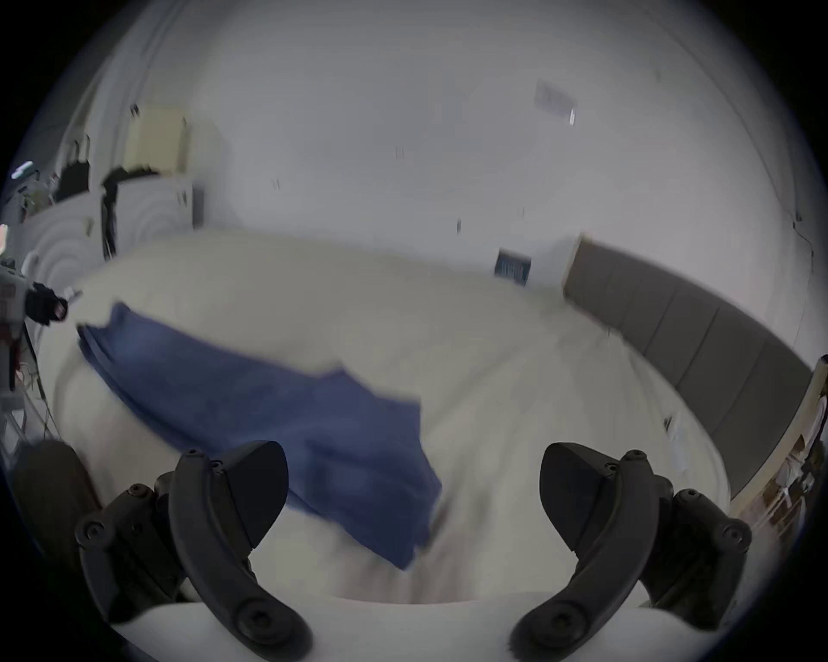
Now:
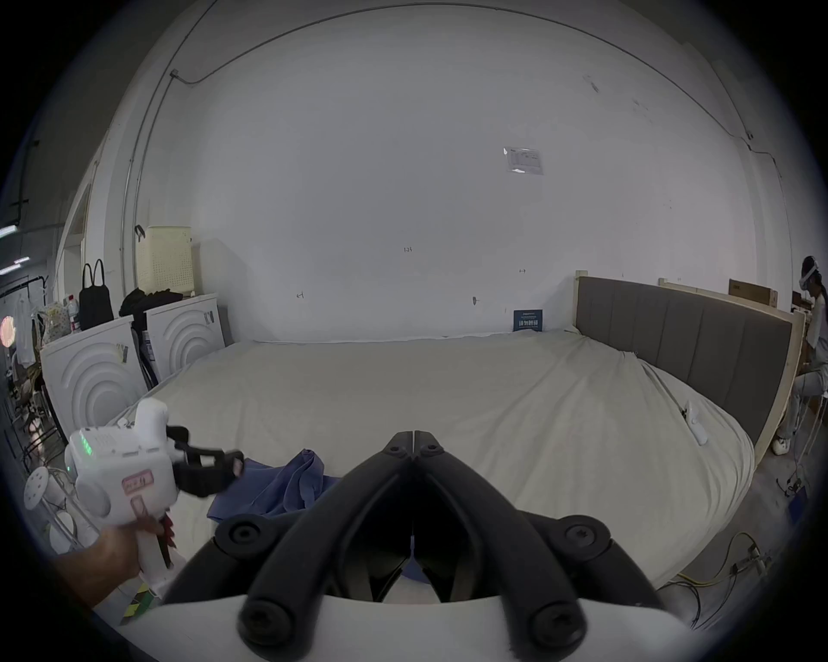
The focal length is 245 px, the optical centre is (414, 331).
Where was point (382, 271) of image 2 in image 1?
[366, 171]
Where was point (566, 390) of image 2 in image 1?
[529, 336]
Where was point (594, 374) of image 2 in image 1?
[569, 334]
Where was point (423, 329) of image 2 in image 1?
[394, 242]
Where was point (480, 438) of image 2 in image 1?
[389, 351]
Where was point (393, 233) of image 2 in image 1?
[389, 135]
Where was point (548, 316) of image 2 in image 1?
[536, 268]
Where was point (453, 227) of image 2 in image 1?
[457, 143]
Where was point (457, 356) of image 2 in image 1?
[416, 271]
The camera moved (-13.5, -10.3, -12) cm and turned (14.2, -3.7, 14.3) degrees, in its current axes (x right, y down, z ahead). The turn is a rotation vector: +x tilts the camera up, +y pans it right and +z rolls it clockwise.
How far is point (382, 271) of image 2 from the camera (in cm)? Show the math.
In image 1: (366, 171)
Lens distortion: too large to triangulate
Depth by eye ≈ 126.8 cm
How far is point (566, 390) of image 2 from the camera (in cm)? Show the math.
In image 1: (529, 336)
Lens distortion: too large to triangulate
Depth by eye ≈ 60.3 cm
